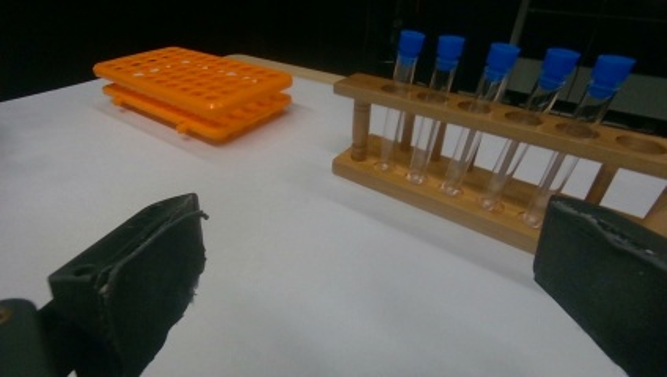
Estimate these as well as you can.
- What's the 3D distance the spot at <592, 303> to the spot at <386, 204>?
- 210 millimetres
- What's the 3D distance the spot at <85, 41> to the spot at <395, 77>?
- 1249 millimetres
- What's the 3D distance the spot at <232, 255> to the spot at <29, 40>?
- 1179 millimetres
- Tell me how far into the scene the spot at <85, 41> sits, measured from the camera.
- 1089 millimetres
- Which of the two, the spot at <232, 255> or the spot at <592, 303>, is further from the camera?
- The spot at <232, 255>
- Does the spot at <395, 77> sit beyond the 500 millimetres mark from the camera?
- No
- What's the distance from my viewpoint to the spot at <386, 204>?
- 280 millimetres
- camera to the spot at <29, 40> distance pls
- 969 millimetres
